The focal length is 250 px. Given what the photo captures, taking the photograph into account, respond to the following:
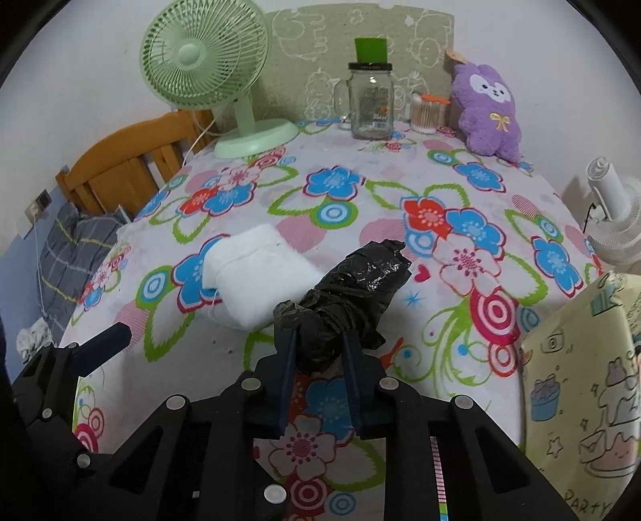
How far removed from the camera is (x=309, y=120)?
488mm

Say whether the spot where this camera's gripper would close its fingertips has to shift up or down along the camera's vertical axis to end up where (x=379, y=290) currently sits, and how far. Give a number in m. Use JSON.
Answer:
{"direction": "up", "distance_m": 0.027}

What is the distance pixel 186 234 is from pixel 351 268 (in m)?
0.220

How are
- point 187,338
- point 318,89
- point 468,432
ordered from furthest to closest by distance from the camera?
1. point 318,89
2. point 187,338
3. point 468,432

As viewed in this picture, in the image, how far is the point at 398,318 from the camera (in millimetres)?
172

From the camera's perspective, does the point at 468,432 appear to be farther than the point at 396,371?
No

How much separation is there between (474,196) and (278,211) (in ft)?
0.801

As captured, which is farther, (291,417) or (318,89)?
(318,89)

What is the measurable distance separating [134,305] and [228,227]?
137 millimetres

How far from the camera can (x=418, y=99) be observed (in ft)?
1.148

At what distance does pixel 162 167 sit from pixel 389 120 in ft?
2.105

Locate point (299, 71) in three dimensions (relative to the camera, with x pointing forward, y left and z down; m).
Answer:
(0.396, 0.042, -0.436)

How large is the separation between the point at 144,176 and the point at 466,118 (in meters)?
0.891

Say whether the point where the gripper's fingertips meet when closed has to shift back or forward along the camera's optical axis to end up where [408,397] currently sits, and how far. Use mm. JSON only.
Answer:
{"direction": "back", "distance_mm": 60}

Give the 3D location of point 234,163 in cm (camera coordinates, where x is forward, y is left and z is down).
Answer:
(37.6, 14.4, -19.0)

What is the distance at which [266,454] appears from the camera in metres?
0.121

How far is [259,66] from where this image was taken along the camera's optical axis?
258 millimetres

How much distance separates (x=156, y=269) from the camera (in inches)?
9.29

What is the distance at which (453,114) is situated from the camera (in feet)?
1.289

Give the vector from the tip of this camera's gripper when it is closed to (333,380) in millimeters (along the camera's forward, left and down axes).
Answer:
(21, -9, 32)

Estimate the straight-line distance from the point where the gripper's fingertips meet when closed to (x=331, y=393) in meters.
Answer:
0.042

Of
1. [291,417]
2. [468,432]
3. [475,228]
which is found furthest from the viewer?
[475,228]

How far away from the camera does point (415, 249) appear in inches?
8.29

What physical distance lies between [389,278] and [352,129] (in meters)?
0.341

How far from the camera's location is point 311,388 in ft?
0.485

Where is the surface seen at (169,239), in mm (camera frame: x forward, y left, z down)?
(267, 186, -44)

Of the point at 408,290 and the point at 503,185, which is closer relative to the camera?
the point at 408,290
